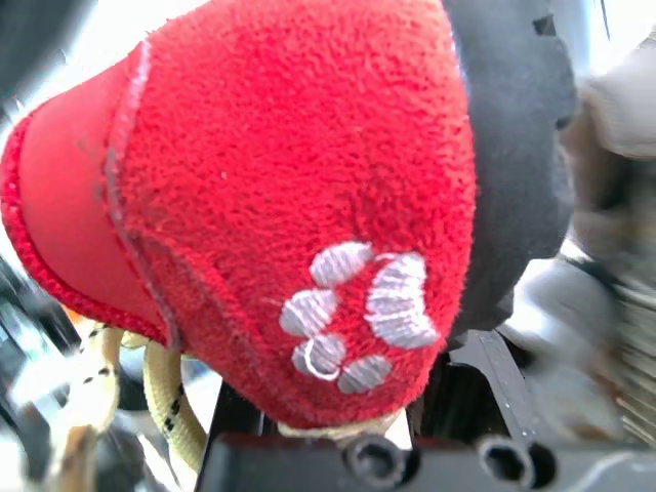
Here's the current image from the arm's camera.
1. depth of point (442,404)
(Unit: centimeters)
7.2 cm
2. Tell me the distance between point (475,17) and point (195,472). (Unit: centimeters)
8.5 cm
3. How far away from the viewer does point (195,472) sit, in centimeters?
7.1 cm
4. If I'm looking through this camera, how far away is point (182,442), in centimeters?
7.1 cm
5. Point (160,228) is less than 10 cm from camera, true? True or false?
true
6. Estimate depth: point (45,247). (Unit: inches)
2.2 in
